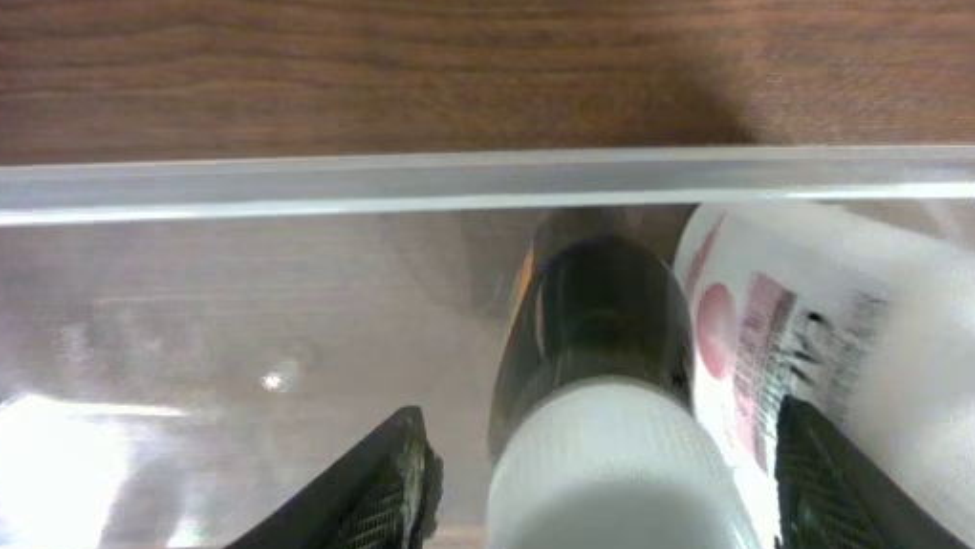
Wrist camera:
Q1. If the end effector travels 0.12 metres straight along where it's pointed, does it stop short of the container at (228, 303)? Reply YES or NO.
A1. NO

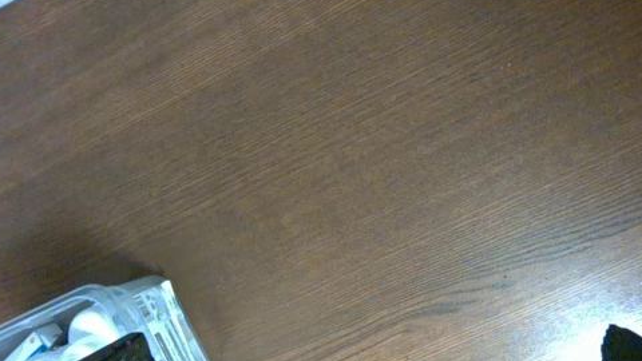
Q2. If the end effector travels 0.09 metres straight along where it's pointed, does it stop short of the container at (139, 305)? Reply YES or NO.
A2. YES

